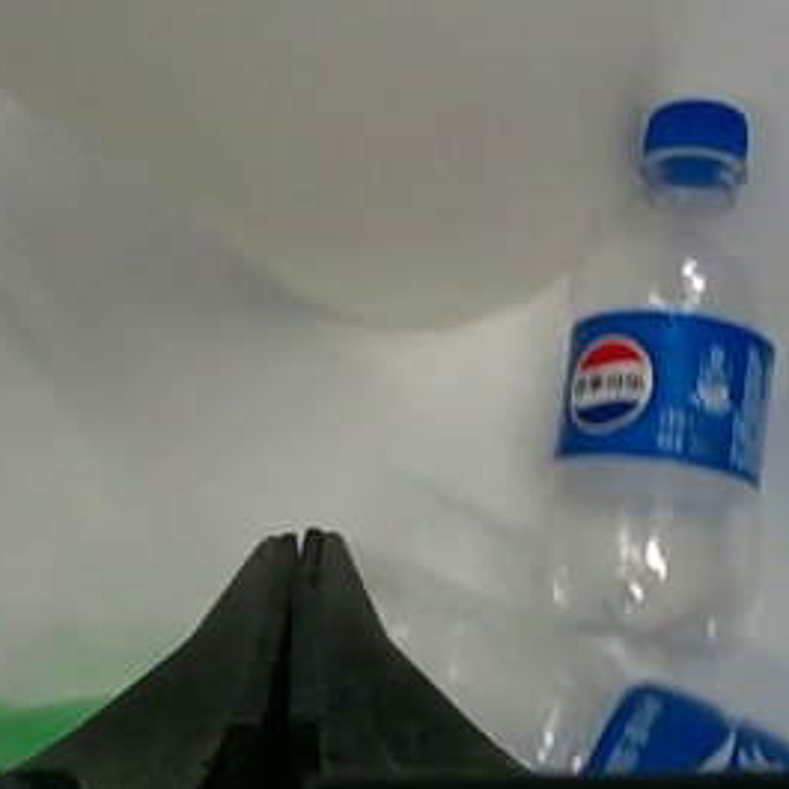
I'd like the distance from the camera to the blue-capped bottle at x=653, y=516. 31.7 centimetres.
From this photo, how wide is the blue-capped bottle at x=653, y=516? 5.6 centimetres.
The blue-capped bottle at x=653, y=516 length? 16.0 centimetres.
